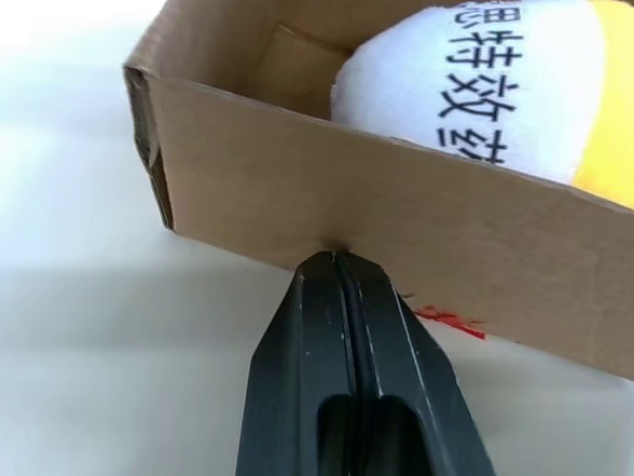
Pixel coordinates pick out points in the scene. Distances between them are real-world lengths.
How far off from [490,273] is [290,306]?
4.4 cm

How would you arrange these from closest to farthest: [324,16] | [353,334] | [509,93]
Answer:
[353,334] < [509,93] < [324,16]

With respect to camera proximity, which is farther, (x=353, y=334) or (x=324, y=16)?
(x=324, y=16)

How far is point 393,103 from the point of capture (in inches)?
3.86

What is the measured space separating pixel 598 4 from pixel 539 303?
0.072m

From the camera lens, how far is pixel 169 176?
86 millimetres

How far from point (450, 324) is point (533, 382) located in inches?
1.02

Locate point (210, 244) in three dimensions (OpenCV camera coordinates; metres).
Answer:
(-0.028, 0.002, 0.110)

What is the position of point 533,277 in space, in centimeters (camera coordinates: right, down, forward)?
(4.4, 0.8, 8.6)

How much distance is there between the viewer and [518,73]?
92mm

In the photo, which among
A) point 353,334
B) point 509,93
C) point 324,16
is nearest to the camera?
point 353,334

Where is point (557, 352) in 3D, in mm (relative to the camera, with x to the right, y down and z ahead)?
(63, 30, 112)

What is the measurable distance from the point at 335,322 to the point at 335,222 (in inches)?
1.08

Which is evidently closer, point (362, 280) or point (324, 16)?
point (362, 280)

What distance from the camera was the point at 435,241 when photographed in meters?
0.086

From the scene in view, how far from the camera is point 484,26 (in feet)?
0.332

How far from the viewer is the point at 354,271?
0.078 meters

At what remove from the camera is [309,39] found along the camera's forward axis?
0.160 m

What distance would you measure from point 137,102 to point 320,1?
4.12 inches

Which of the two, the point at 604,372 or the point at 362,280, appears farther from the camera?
the point at 604,372

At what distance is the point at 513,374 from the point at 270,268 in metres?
0.070

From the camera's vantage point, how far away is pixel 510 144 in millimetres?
86

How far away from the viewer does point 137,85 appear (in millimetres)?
67
